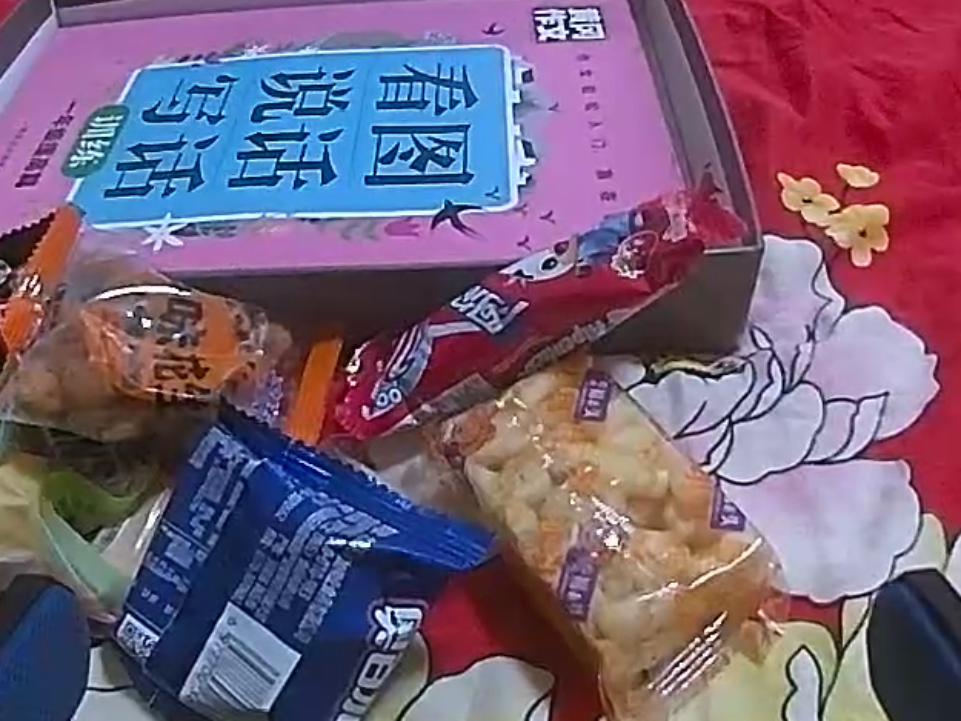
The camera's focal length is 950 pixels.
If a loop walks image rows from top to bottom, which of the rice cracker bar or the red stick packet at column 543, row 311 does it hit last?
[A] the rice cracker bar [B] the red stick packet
A
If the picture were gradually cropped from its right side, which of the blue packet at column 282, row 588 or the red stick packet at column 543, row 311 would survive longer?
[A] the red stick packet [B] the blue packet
B
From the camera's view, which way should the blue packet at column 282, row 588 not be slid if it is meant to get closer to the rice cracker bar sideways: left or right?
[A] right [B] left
B
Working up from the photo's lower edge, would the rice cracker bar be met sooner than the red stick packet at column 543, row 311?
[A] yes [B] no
A
